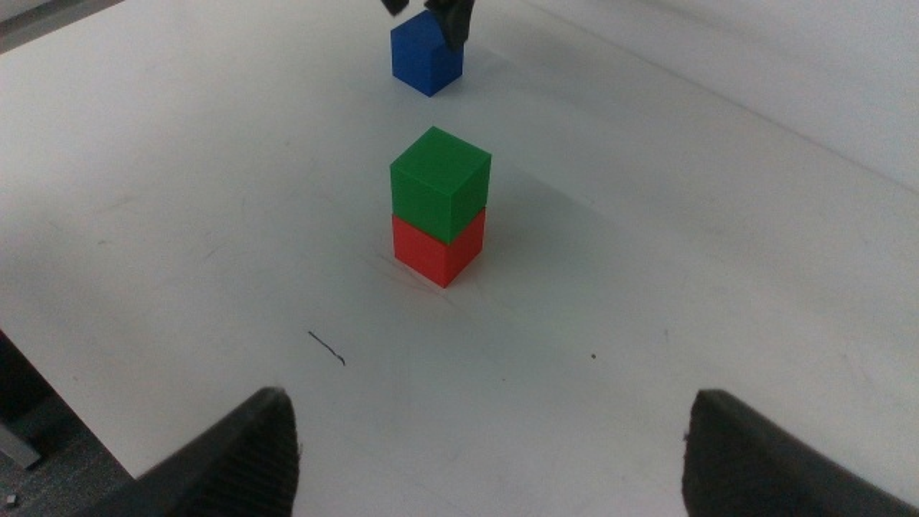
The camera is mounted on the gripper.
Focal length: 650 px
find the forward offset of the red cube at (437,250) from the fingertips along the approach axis 13.5 in
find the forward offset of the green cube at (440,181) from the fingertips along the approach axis 12.2 in
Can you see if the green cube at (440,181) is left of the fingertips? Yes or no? yes
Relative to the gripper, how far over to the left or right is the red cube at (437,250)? left: 1.0 in
